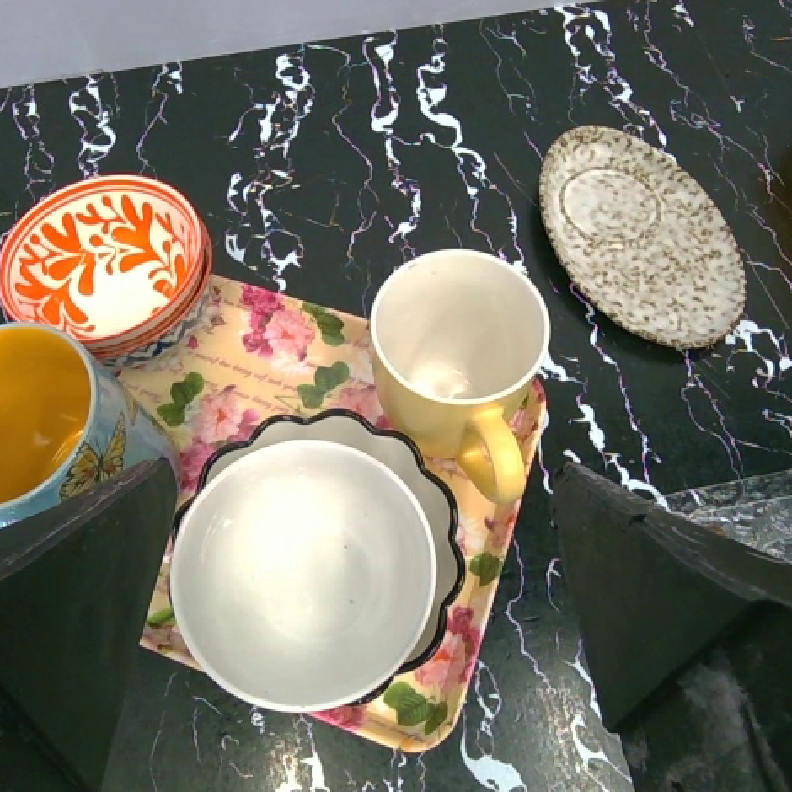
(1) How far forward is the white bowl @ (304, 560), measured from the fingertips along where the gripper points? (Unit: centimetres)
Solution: Looks like 7 cm.
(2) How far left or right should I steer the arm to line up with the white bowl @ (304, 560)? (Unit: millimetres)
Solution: Something like 31 mm left.
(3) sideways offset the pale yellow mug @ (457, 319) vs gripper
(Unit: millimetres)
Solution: 48 mm right, approximately.
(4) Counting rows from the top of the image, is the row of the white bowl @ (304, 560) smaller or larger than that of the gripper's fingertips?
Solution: The row number is larger for the white bowl @ (304, 560).
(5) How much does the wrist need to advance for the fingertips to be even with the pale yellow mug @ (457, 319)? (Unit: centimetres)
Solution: About 17 cm, forward only.
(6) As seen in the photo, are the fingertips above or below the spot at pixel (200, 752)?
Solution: The fingertips appear above the spot at pixel (200, 752) in the photo.
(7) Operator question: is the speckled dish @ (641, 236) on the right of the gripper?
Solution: Yes.
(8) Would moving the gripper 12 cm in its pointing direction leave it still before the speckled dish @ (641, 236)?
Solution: Yes.
